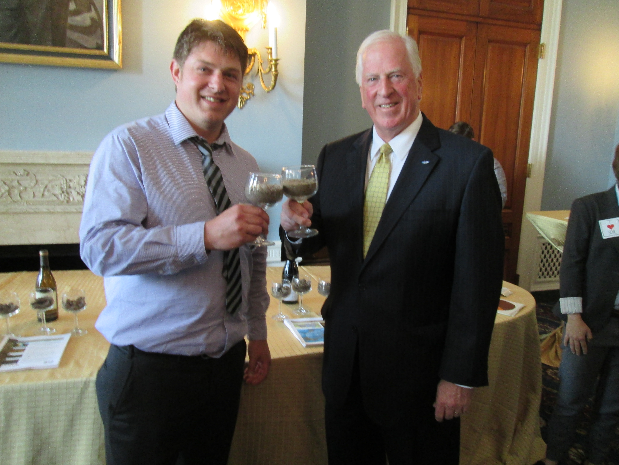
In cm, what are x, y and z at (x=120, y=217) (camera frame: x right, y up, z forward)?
(-47, 4, 107)

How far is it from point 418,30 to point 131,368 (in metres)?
4.27

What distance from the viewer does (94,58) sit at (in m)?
3.20

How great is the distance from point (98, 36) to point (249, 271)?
8.82ft

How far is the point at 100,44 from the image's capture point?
3.17 meters

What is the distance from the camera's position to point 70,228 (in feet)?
11.0

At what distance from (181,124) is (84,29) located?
2.56 meters

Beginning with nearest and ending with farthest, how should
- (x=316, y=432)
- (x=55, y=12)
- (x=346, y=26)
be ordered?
1. (x=316, y=432)
2. (x=55, y=12)
3. (x=346, y=26)

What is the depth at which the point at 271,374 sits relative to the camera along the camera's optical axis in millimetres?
1542

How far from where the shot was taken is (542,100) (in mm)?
4816

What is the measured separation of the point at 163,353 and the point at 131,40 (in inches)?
115

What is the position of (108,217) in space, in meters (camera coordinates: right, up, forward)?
(-0.50, 0.04, 1.07)

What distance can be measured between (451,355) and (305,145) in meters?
3.33

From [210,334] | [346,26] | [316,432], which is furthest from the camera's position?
[346,26]

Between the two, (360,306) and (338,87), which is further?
(338,87)

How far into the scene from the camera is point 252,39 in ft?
11.3

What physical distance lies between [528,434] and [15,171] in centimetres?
374

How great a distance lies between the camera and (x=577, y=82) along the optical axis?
4.91m

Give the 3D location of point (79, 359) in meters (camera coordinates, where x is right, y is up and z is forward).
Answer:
(-0.78, -0.43, 1.46)

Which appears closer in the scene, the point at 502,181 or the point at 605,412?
the point at 605,412

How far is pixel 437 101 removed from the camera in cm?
451

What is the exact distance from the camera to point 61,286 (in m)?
2.29

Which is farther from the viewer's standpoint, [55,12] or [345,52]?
[345,52]
